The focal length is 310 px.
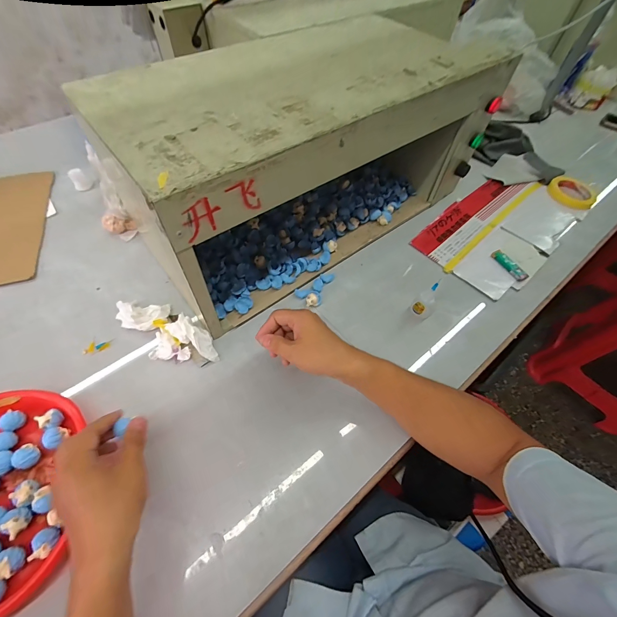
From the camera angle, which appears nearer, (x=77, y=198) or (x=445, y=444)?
(x=445, y=444)

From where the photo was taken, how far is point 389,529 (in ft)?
1.664

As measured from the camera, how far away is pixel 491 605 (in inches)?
11.83

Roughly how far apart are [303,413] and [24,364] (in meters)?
0.440

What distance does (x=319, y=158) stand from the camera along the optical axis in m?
0.391

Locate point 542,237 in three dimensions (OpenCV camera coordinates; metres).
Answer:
(0.531, -0.161, 0.705)

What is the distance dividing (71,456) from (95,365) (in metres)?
0.210

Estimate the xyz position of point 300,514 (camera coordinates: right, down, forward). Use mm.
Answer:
(-10, 263, 397)

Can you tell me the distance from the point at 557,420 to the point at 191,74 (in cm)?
152.2

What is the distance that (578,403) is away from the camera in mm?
1157

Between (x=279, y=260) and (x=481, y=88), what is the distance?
0.445 metres

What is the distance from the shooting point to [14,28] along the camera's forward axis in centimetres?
133.8

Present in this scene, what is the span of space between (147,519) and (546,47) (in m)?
1.674

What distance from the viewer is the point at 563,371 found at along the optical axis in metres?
1.110

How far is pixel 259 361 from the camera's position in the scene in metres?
0.520

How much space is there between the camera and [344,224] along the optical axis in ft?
2.088

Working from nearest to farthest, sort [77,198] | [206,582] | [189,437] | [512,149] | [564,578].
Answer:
[564,578], [206,582], [189,437], [77,198], [512,149]

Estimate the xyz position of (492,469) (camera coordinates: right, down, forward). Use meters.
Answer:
(0.228, 0.200, 0.386)

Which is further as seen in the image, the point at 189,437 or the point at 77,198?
the point at 77,198

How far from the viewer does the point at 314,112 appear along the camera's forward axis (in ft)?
1.290

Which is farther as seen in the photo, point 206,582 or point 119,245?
point 119,245

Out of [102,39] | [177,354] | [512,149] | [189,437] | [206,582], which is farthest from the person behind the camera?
[102,39]

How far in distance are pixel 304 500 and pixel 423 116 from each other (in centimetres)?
57.3
